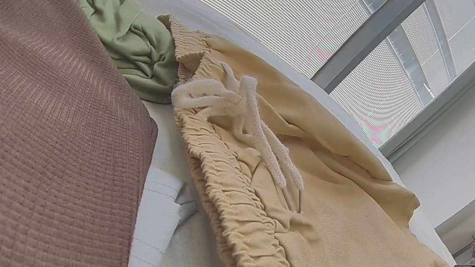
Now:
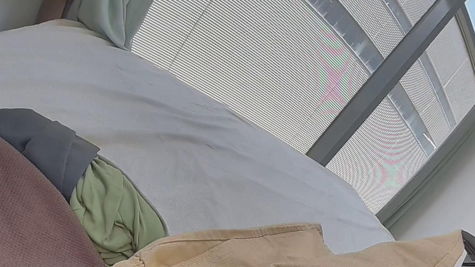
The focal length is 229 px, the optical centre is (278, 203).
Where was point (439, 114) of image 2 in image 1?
[440, 66]
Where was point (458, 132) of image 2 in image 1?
[458, 84]
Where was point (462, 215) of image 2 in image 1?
[452, 168]
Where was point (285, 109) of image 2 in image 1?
[283, 41]
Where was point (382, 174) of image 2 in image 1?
[377, 120]
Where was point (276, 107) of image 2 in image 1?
[273, 38]
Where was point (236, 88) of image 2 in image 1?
[233, 13]
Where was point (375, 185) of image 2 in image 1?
[368, 130]
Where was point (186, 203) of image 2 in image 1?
hidden
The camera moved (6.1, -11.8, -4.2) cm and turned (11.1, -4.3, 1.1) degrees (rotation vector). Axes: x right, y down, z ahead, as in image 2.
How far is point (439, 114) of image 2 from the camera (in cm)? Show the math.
In image 1: (440, 66)
Lens distortion: too large to triangulate
Estimated depth ≈ 162.2 cm
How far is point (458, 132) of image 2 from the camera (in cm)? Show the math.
In image 1: (458, 84)
Lens distortion: too large to triangulate
Estimated depth ≈ 166.1 cm
